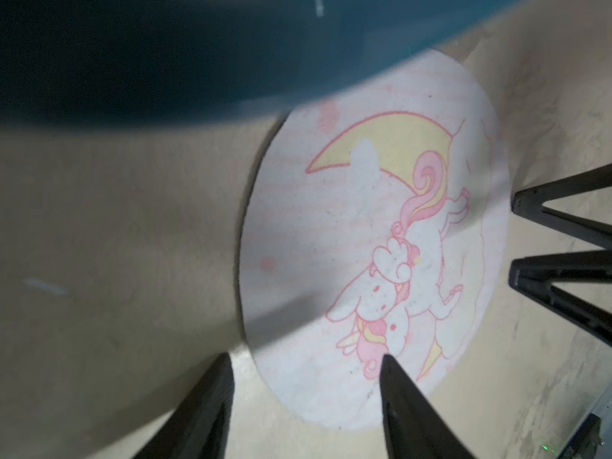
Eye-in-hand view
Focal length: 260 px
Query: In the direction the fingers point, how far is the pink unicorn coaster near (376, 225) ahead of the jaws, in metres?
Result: 0.042 m
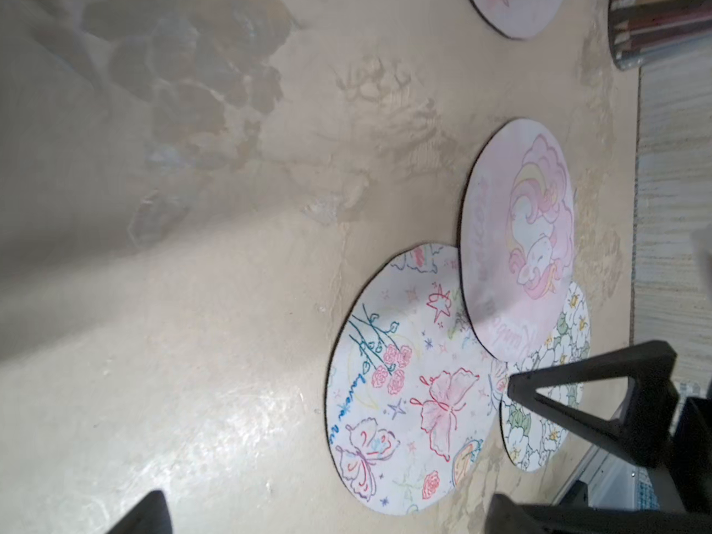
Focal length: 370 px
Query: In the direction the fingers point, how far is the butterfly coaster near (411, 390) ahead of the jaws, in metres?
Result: 0.126 m
